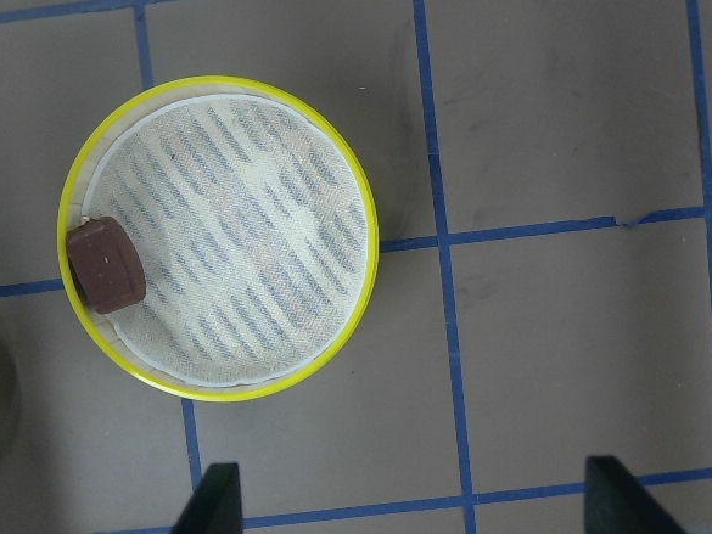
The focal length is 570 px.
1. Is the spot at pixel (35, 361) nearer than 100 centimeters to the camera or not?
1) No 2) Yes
2
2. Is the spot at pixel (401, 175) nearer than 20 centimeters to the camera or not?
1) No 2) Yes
1
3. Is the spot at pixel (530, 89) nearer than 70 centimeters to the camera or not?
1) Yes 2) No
1
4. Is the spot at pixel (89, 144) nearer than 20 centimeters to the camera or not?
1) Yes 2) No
2
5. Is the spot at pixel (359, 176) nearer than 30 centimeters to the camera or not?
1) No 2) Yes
1
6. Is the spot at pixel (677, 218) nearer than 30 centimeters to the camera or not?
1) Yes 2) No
2
